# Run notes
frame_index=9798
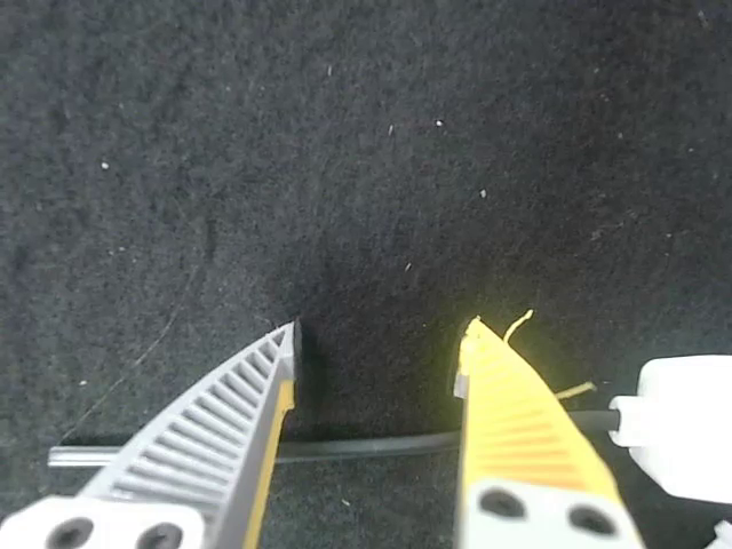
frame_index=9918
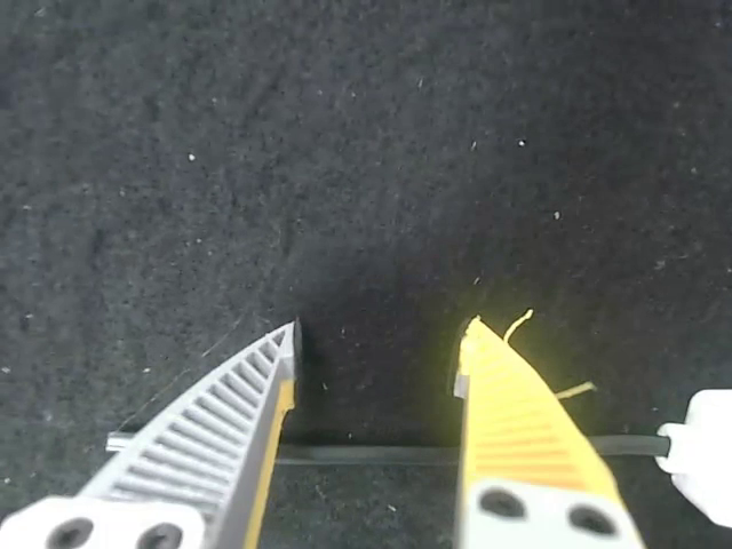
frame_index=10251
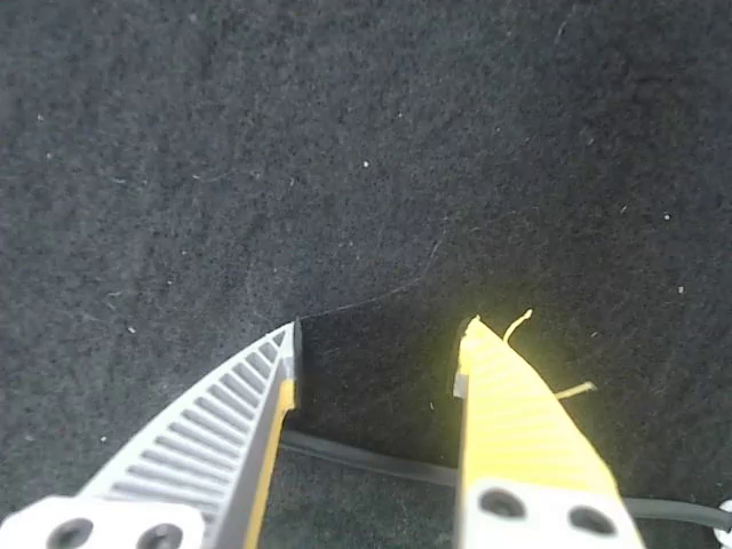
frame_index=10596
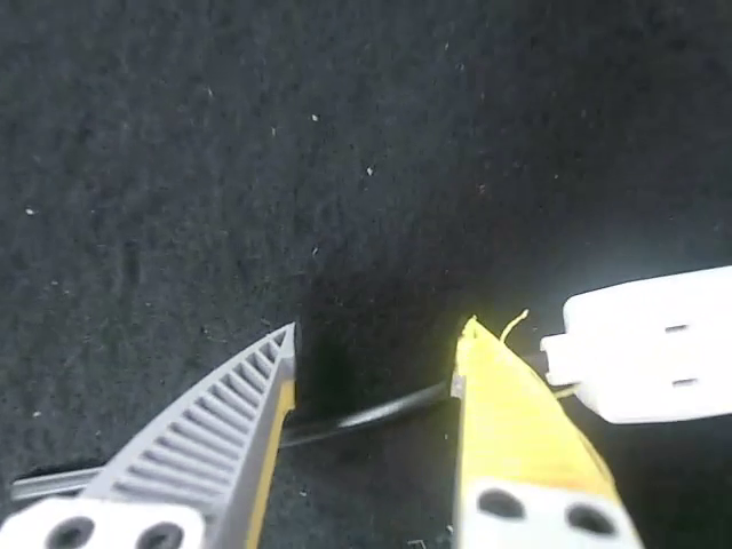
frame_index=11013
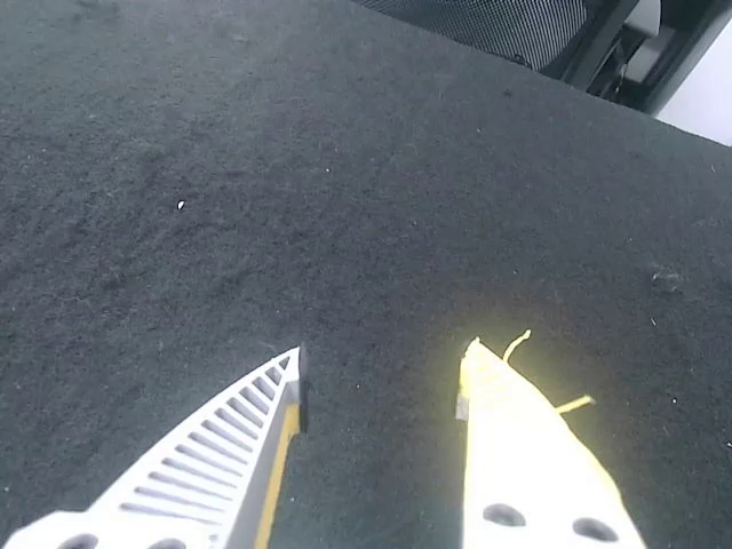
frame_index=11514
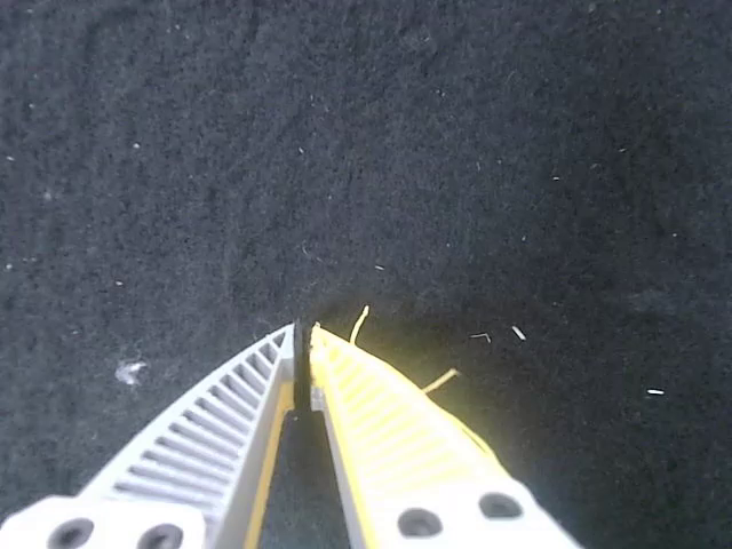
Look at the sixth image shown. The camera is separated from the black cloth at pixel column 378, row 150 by 0.14 m.
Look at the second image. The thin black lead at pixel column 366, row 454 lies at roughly 0.12 m from the camera.
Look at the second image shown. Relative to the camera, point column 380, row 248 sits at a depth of 0.12 m.
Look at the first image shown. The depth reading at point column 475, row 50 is 0.11 m.
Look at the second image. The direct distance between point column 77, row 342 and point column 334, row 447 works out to 0.06 m.
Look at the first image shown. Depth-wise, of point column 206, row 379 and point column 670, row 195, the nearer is point column 206, row 379.
